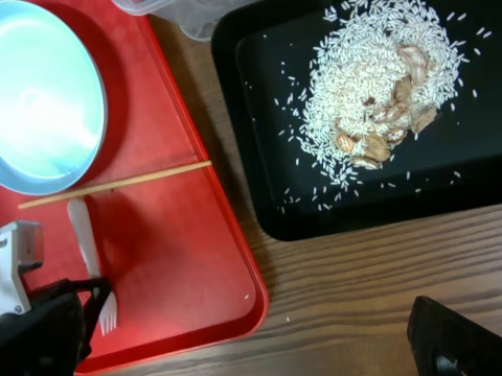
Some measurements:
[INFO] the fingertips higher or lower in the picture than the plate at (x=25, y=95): lower
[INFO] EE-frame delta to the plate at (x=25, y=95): 22.6 cm left, 1.4 cm up and 27.7 cm forward
